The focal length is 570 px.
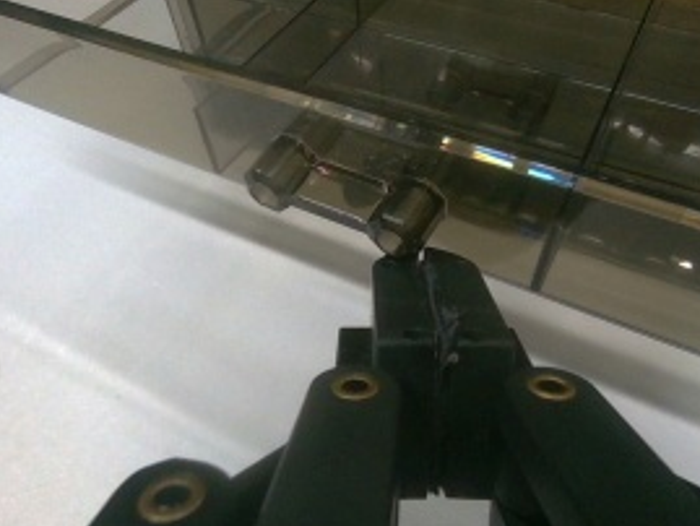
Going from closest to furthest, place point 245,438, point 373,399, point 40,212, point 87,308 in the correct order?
point 373,399 → point 245,438 → point 87,308 → point 40,212

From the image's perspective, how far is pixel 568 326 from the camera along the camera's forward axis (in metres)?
0.176

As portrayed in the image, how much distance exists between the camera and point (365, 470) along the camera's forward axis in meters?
0.058

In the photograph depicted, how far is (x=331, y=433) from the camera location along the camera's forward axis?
0.063 metres

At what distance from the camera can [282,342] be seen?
0.181 metres

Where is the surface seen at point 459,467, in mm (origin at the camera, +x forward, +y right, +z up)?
(79, 15, -29)

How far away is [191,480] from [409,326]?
35mm

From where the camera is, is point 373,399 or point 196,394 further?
point 196,394

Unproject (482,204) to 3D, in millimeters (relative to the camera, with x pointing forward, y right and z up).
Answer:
(89, 21, 9)

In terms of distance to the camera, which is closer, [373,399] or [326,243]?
[373,399]

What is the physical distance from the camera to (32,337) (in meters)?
0.189

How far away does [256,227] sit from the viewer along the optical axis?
21.1 centimetres

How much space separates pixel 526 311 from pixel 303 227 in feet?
0.276

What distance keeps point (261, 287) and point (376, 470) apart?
5.54 inches

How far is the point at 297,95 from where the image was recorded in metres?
0.092

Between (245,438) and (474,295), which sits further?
(245,438)

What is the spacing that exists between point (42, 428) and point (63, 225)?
0.082m

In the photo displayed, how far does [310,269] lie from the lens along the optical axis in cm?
19.7

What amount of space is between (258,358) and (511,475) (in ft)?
0.388

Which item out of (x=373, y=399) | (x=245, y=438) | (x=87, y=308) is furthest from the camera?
(x=87, y=308)

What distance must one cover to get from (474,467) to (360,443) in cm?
2.5

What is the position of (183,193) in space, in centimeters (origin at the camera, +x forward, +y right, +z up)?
(22.4, -6.5, 2.7)

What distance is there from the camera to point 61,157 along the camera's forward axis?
0.794 ft
